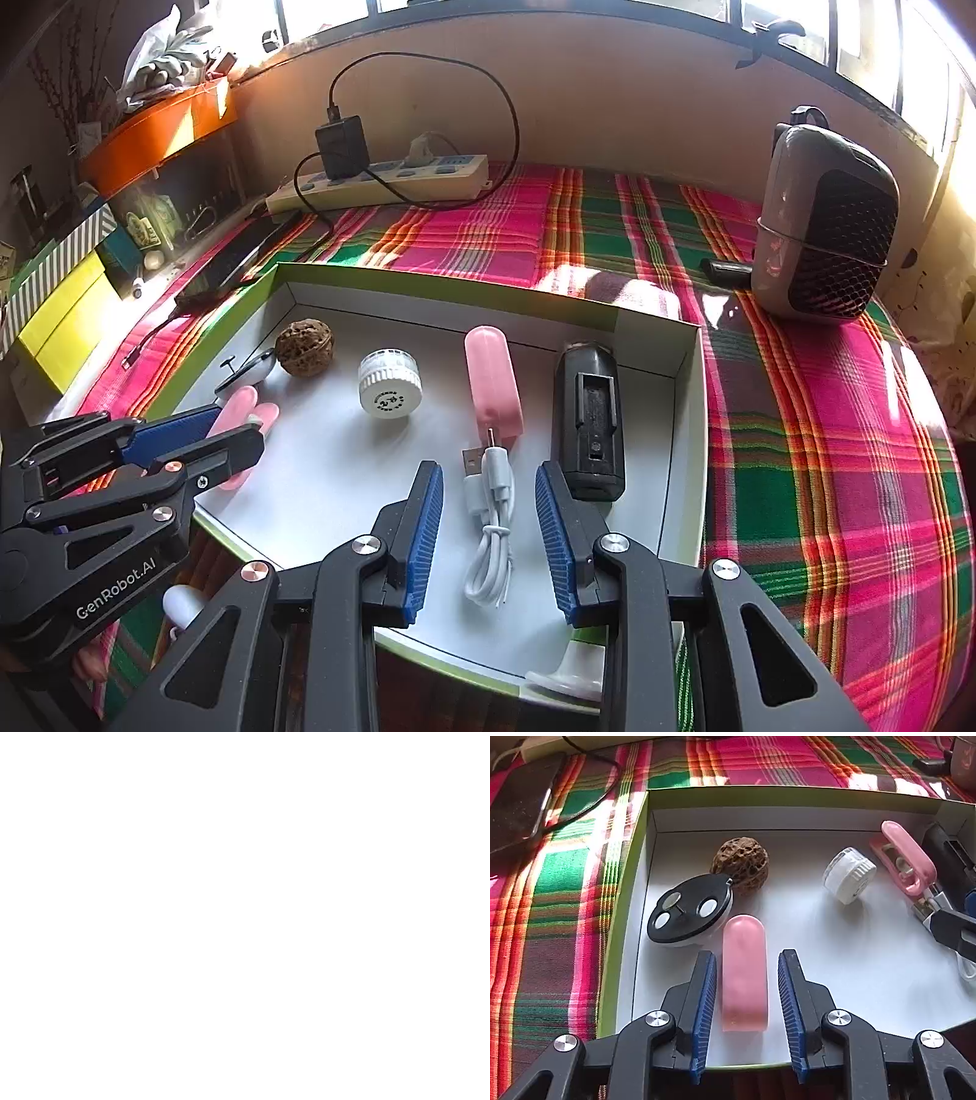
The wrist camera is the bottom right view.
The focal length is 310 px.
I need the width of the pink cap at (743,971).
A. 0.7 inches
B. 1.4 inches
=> A. 0.7 inches
